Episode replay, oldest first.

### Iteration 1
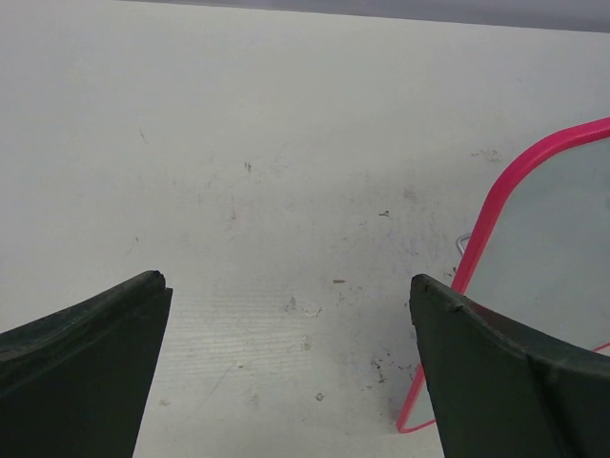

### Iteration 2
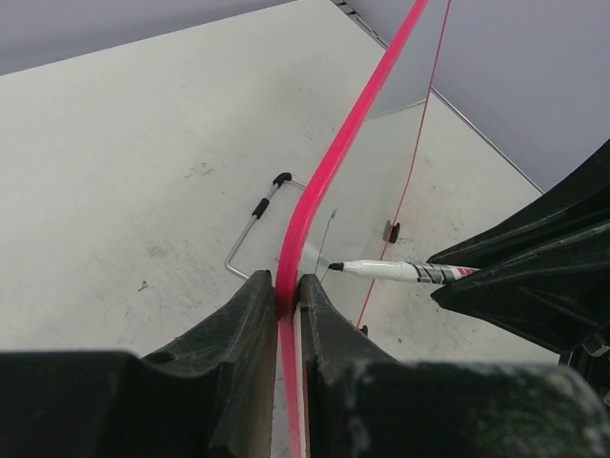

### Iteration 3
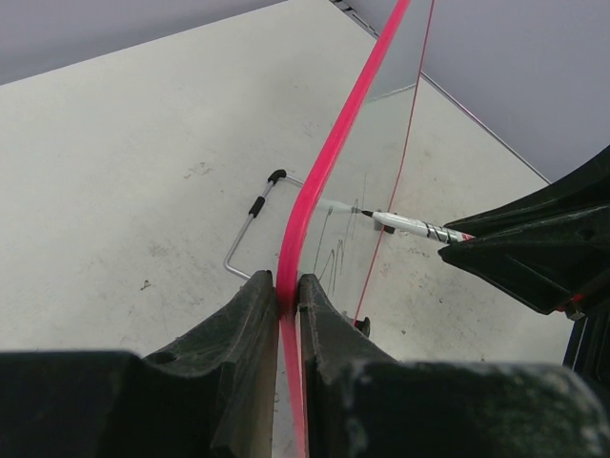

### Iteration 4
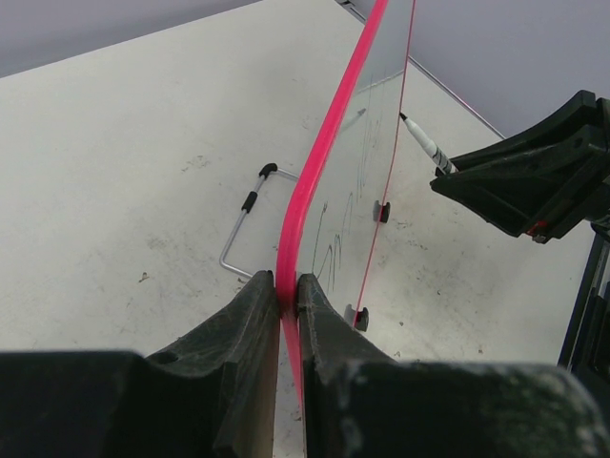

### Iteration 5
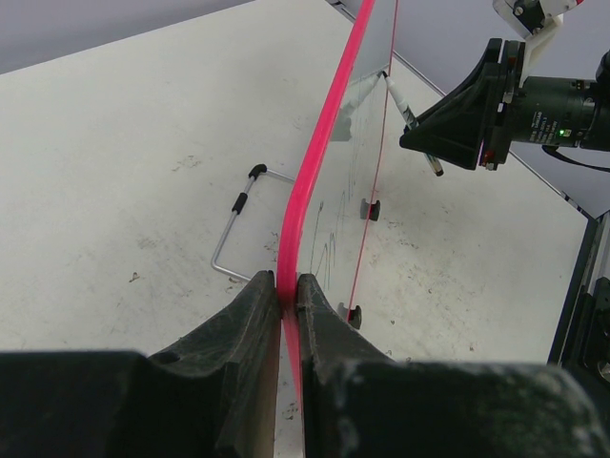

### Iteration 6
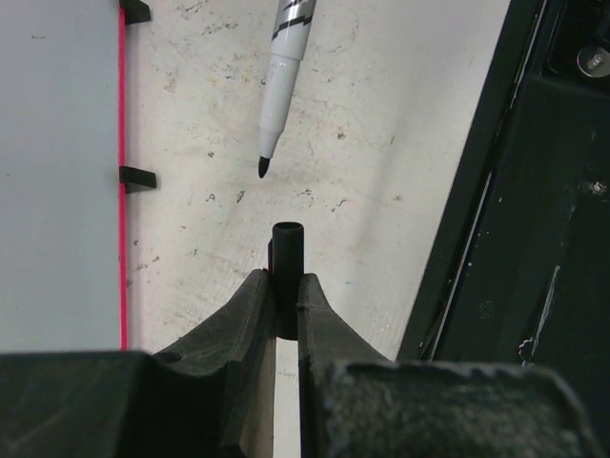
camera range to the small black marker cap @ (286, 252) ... 14 centimetres
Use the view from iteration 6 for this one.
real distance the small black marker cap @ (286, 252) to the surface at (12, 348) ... 20 centimetres
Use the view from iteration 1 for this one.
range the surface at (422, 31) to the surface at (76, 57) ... 43 centimetres
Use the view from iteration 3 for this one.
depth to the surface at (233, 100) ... 56 centimetres
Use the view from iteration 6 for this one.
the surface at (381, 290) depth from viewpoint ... 32 centimetres
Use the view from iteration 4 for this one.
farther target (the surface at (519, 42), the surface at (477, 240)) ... the surface at (519, 42)
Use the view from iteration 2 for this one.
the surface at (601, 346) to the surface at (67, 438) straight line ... 25 centimetres
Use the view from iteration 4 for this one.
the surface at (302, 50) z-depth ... 68 centimetres
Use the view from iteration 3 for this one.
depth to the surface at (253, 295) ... 11 centimetres
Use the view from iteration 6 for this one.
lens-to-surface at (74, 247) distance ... 28 centimetres
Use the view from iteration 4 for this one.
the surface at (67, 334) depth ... 34 centimetres
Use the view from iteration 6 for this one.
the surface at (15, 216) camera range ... 25 centimetres
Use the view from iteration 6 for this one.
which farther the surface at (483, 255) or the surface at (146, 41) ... the surface at (146, 41)
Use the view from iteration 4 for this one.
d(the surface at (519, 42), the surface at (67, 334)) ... 84 centimetres
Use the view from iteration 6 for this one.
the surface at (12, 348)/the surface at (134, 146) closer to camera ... the surface at (12, 348)
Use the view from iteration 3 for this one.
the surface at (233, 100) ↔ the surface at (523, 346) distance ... 50 centimetres
